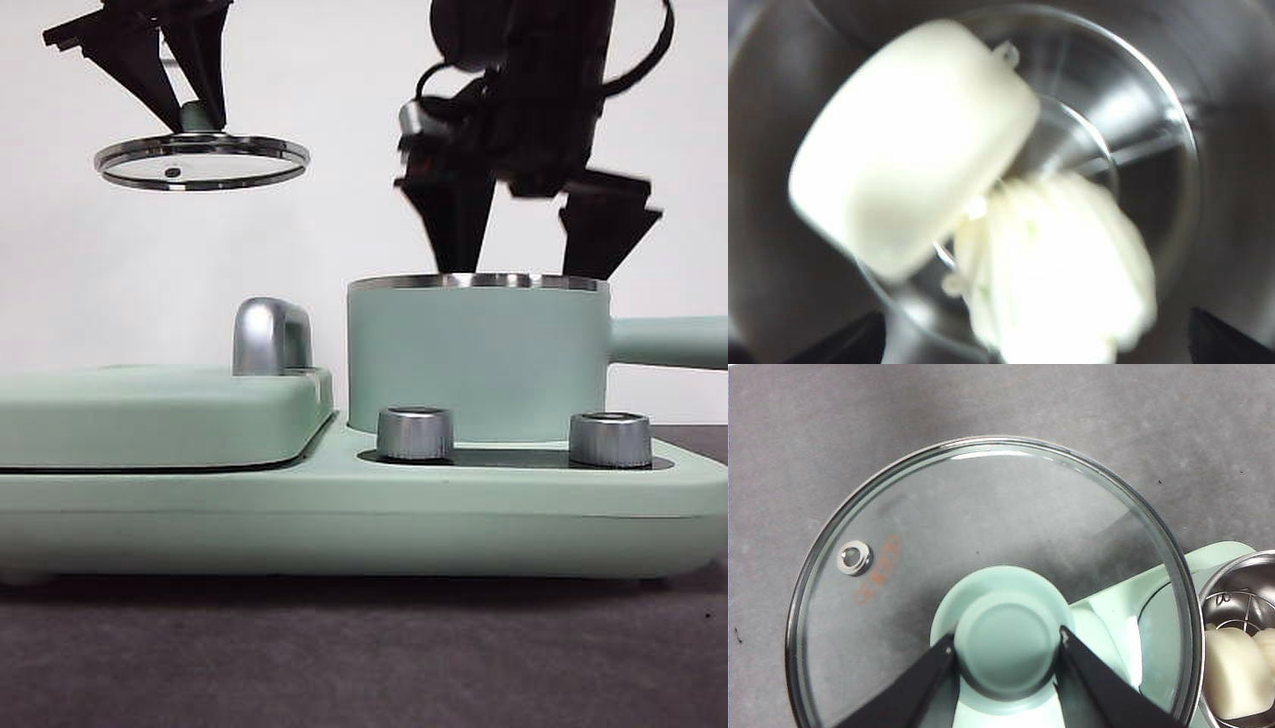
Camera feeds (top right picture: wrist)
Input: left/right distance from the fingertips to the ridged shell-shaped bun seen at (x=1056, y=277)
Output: right by 0.5 centimeters
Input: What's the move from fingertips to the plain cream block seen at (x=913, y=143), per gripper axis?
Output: left by 3.6 centimeters, up by 4.1 centimeters and forward by 3.1 centimeters
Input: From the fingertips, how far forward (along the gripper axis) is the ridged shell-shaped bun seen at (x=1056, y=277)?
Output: 2.7 centimeters
